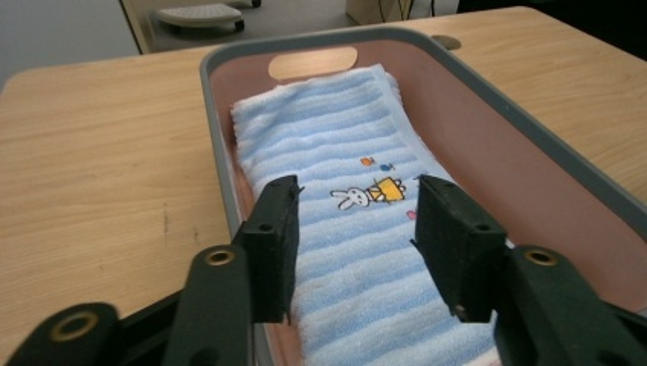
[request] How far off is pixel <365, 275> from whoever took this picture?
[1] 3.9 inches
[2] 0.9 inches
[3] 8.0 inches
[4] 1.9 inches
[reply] [3]
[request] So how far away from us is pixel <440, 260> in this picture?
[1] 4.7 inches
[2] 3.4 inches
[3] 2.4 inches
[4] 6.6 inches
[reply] [2]
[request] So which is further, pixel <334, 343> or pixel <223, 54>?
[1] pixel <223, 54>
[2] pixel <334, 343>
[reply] [1]
